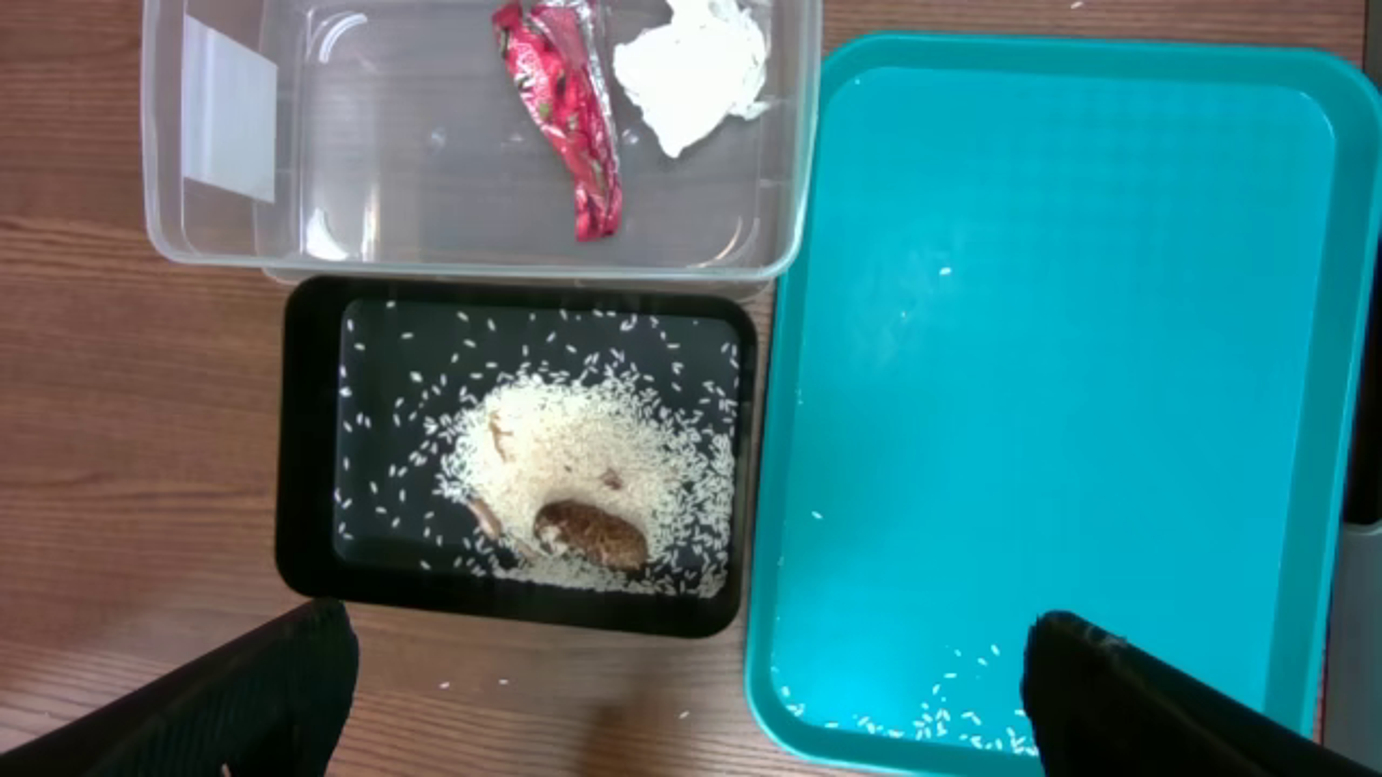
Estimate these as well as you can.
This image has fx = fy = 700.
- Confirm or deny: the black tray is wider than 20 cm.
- Yes.
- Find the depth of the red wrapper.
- Seen from the camera, the red wrapper lies at a depth of 38.0 cm.
